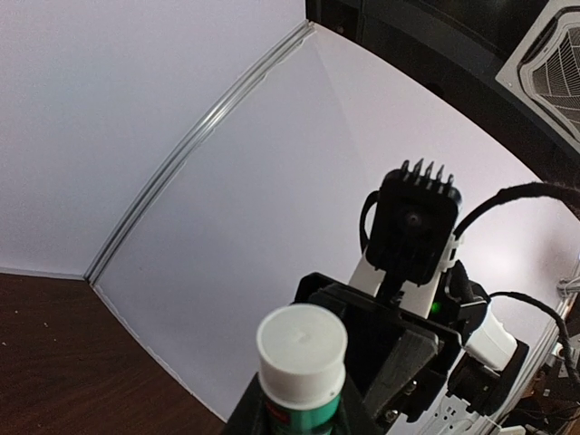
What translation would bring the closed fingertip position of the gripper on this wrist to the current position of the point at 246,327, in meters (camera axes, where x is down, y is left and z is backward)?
(0.171, 0.116, -0.549)

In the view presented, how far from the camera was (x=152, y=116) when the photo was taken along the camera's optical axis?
0.58 m

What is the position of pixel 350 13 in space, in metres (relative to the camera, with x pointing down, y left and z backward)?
(-2.215, -0.543, -2.618)

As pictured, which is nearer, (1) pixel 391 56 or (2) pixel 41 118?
(2) pixel 41 118

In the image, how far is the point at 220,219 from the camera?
69.7cm

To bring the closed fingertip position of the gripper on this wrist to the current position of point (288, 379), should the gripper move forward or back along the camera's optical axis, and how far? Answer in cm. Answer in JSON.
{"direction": "back", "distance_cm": 4.2}

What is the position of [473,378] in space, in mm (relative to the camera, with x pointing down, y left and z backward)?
(231, -267, -373)

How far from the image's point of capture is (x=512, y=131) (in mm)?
2163

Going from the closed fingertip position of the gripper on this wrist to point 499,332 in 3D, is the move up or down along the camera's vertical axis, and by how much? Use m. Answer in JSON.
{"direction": "down", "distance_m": 0.083}

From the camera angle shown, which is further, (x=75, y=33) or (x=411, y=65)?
(x=411, y=65)

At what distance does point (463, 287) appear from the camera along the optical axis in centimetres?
24.2

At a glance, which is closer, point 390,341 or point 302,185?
point 390,341

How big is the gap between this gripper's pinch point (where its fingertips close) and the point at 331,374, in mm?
47

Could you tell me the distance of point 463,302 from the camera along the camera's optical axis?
0.23 meters

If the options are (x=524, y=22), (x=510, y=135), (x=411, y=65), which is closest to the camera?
(x=524, y=22)

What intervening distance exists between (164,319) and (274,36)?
31.44 inches

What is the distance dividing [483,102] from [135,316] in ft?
9.50

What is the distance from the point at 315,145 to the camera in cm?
71.8

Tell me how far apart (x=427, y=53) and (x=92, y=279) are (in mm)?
2943

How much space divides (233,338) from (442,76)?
281.0 centimetres

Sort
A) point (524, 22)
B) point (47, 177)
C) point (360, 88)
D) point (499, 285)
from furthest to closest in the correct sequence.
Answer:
point (524, 22)
point (360, 88)
point (499, 285)
point (47, 177)

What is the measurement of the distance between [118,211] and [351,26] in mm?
3105

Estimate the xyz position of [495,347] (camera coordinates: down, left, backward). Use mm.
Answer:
(159, -258, -321)

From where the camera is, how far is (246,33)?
64.8cm

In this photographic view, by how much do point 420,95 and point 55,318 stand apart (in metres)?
0.98

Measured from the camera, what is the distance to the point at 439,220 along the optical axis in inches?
4.95

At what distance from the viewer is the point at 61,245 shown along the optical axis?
1.741ft
